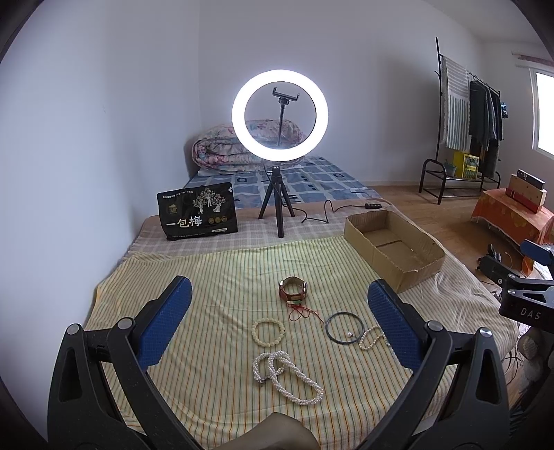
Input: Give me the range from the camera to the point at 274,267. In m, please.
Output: Approx. 0.49 m.
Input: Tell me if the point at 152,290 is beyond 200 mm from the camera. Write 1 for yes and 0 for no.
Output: 1
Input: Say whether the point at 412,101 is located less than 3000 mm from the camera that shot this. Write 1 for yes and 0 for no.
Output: 1
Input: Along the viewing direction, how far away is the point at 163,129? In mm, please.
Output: Approx. 849 mm.
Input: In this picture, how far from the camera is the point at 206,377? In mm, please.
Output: Approx. 247 mm.
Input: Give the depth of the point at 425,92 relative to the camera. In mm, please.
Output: Approx. 1562 mm.
